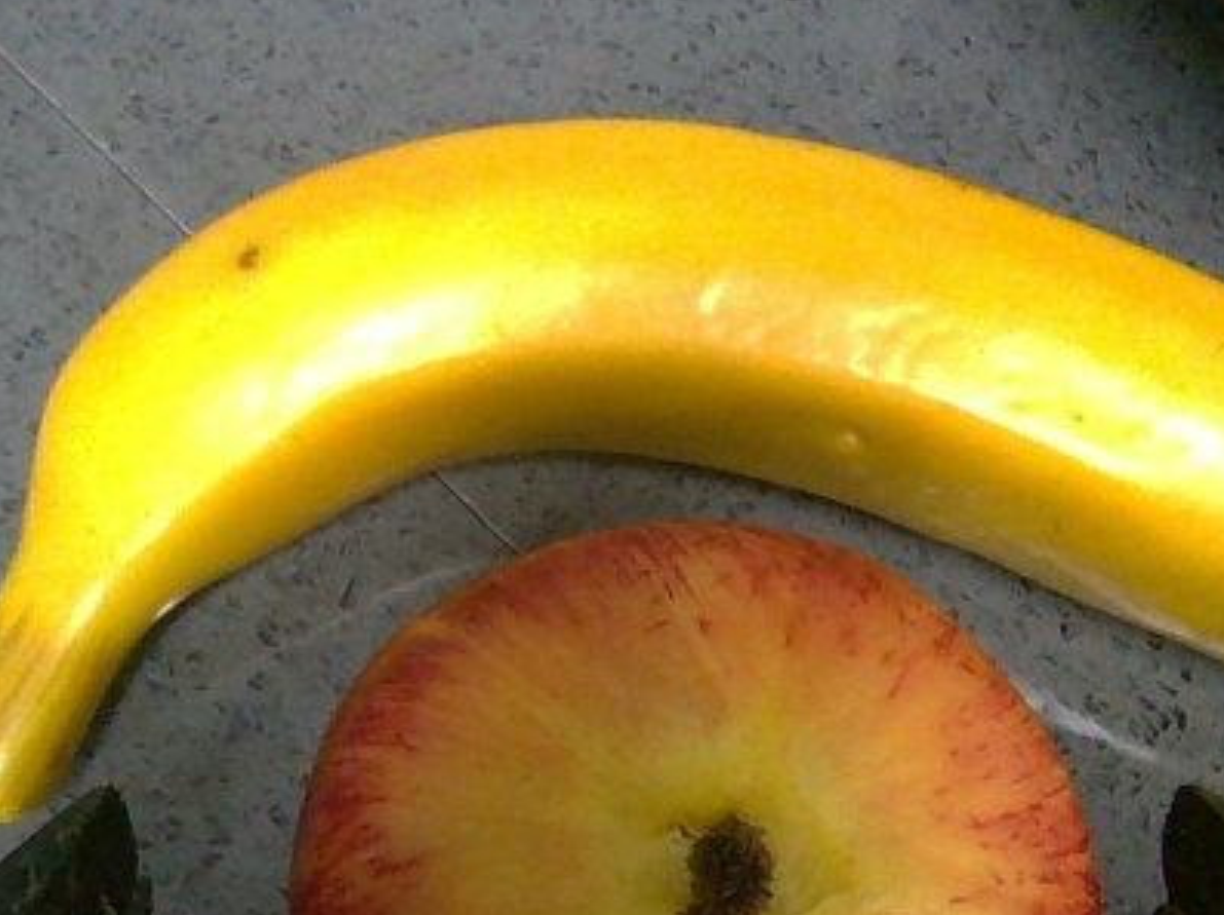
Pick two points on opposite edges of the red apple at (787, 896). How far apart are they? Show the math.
Physical size: about 6.1 cm
Opposite edges: (291, 896), (1099, 896)
Apparent size = 1099 - 291 = 808 px
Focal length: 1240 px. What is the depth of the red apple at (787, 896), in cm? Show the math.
Depth = focal length * physical size / apparent size = 1240 * 6.1 / 808 = 9.4 cm
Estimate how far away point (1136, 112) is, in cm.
19.3
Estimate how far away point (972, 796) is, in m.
0.089
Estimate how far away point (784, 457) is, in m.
0.148
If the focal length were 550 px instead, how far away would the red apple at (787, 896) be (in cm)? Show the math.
Depth = focal length * physical size / apparent size = 550 * 6.1 / 808 = 4.2 cm
